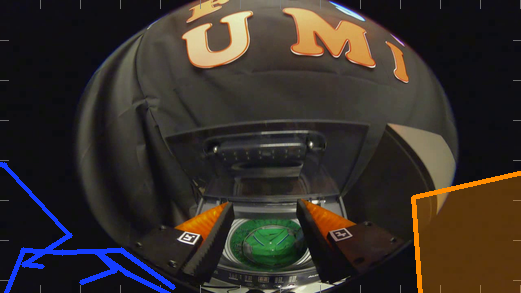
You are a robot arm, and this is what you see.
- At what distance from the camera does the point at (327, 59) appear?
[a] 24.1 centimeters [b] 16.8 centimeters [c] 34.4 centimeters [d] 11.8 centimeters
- [c]
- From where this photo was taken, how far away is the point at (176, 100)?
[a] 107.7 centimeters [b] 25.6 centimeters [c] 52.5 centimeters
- [c]
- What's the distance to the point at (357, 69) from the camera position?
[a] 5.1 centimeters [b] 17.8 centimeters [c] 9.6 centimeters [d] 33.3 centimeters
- [d]
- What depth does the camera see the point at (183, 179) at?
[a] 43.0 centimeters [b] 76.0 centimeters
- [b]
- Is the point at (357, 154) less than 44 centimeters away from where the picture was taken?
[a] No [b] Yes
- [b]
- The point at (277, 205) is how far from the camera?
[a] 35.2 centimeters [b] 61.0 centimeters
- [a]
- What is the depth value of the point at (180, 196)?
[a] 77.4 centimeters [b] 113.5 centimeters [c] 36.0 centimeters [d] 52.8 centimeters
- [a]
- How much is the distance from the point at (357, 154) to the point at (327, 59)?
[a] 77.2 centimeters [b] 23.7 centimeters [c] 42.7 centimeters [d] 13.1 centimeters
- [c]
